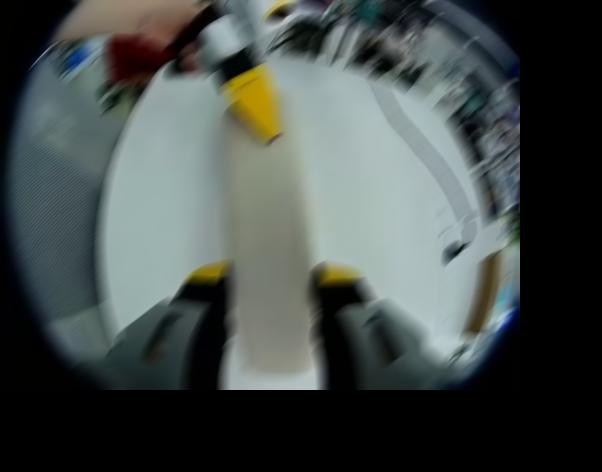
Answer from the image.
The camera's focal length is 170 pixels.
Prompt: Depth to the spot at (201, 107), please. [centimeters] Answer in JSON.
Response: {"estimate_cm": 24}

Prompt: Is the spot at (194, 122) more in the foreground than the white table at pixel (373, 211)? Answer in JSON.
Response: {"estimate": false}

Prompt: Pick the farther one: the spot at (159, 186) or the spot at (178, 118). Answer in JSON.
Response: {"estimate": "spot at (178, 118)"}

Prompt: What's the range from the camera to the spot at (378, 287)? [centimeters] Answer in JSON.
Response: {"estimate_cm": 16}

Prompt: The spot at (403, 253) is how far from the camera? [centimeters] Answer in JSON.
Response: {"estimate_cm": 18}

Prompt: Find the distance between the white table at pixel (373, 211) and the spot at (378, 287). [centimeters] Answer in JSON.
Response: {"estimate_cm": 10}

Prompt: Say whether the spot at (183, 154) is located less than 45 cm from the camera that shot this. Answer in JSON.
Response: {"estimate": true}

